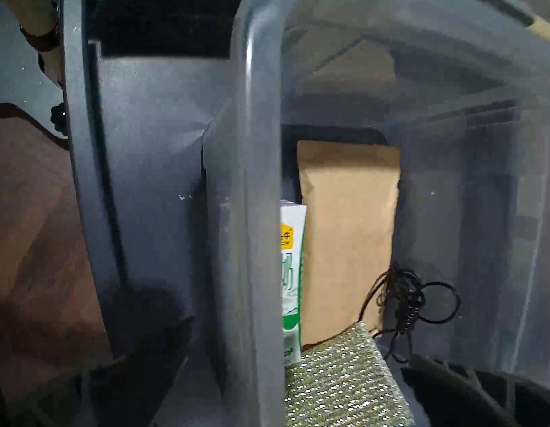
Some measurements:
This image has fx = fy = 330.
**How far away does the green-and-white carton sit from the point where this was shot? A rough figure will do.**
approx. 235 mm

